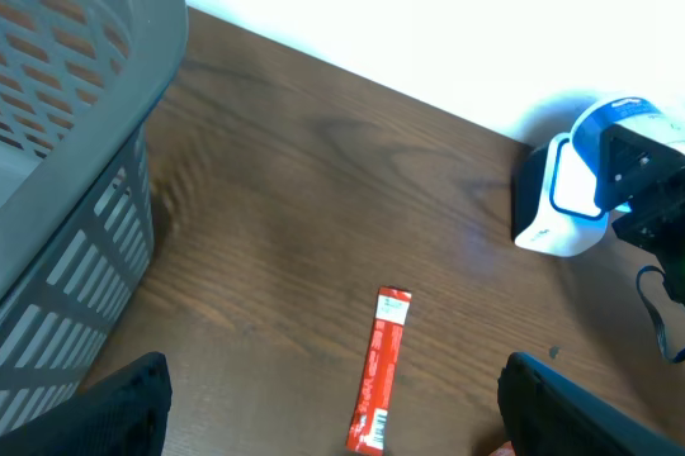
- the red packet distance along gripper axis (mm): 185
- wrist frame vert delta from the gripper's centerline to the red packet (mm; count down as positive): 266
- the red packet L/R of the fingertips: right
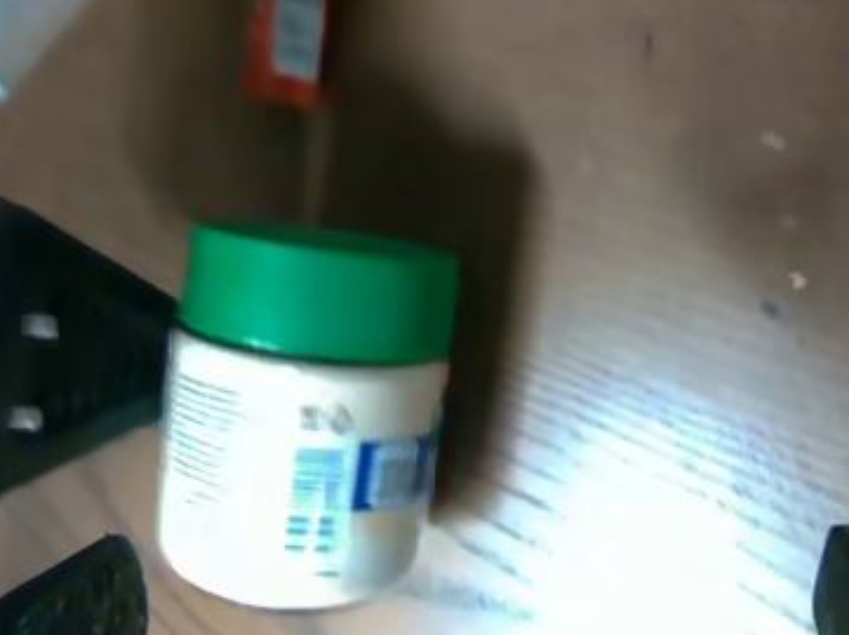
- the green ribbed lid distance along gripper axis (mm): 76
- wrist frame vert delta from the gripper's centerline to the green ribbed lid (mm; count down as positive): -10
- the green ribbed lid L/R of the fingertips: left
